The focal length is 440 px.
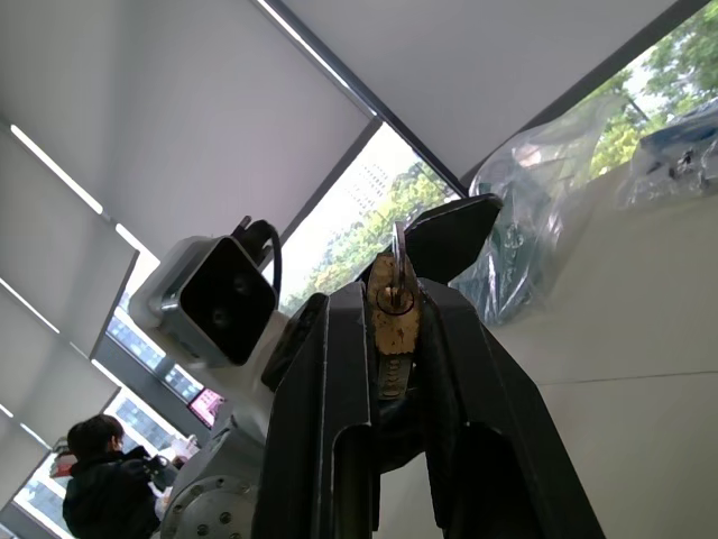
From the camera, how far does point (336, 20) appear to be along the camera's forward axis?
87.2cm

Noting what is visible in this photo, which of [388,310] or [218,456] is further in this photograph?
[218,456]

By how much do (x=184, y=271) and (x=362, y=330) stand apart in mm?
115

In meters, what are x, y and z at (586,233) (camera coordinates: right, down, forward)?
(0.258, -0.040, 0.484)

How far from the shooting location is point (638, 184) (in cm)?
42.6

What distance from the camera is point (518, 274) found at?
494 millimetres

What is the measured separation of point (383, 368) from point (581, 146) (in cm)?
50.5

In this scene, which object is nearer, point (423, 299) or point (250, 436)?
point (423, 299)

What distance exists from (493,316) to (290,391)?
473 mm

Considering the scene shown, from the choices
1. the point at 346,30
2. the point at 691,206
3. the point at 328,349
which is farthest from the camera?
the point at 346,30

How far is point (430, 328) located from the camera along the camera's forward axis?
77 millimetres

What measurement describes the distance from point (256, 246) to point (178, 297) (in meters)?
0.047

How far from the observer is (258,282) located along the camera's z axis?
0.617 feet

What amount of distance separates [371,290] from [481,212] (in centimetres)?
6.5

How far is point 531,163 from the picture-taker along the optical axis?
53.5 centimetres

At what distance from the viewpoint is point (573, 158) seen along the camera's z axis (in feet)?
1.635

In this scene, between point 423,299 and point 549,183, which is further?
point 549,183

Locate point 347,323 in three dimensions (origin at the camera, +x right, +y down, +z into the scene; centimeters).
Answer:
(-0.1, 0.9, 7.6)

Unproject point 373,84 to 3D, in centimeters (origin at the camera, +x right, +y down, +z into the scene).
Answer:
(4.3, -38.0, 90.9)

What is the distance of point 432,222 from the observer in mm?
140

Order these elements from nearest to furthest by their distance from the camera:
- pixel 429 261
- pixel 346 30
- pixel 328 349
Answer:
pixel 328 349, pixel 429 261, pixel 346 30

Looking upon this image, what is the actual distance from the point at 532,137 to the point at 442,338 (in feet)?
1.810

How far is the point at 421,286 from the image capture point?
8.9 centimetres
